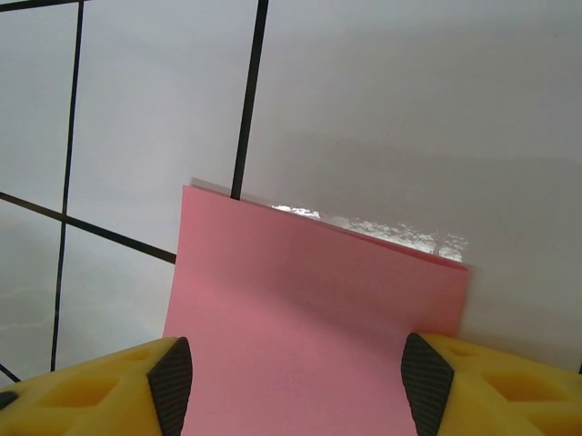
Input: Measure pixel (91, 84) to pixel (185, 173), straight line.
(A) 16 millimeters
(B) 33 millimeters
(C) 69 millimeters
(D) 145 millimeters
Output: (C) 69 millimeters
Input: what depth is pixel (257, 143) at
(A) 114 millimeters
(B) 15 millimeters
(C) 30 millimeters
(D) 59 millimeters
Output: (A) 114 millimeters
Input: Report the depth value at pixel (455, 38).
(A) 24 millimeters
(B) 45 millimeters
(C) 85 millimeters
Output: (C) 85 millimeters
Input: is pixel (220, 193) nearer to camera compared to pixel (91, 84)
(A) No
(B) Yes
Output: (B) Yes
